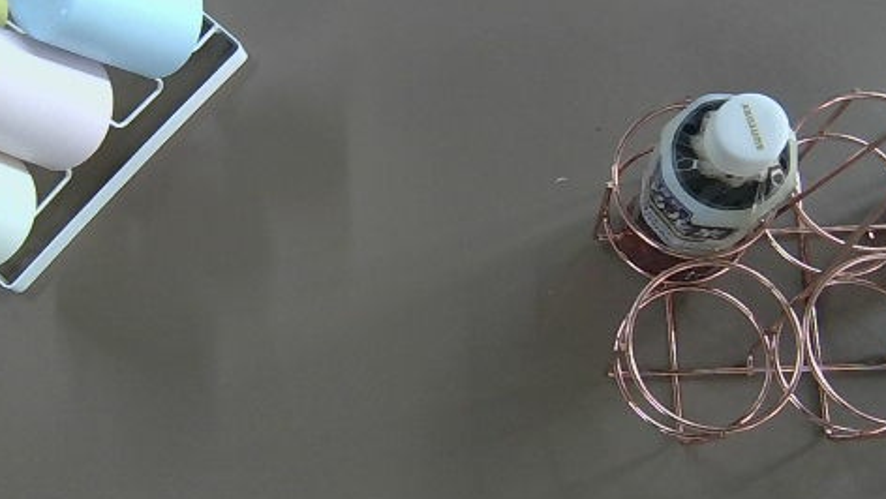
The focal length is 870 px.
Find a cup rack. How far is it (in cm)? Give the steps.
Pixel: (864, 332)
Opposite edges: (826, 102), (834, 439)
Size in pixels = √((834 − 826)² + (439 − 102)²) = 337 px
Real size ≈ 22.0 cm
Depth = focal length × real size ÷ size in pixels = 870 × 22.0 ÷ 337 = 56.8 cm
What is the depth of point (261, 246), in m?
0.582
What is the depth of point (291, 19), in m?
0.620
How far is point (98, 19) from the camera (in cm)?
46.9
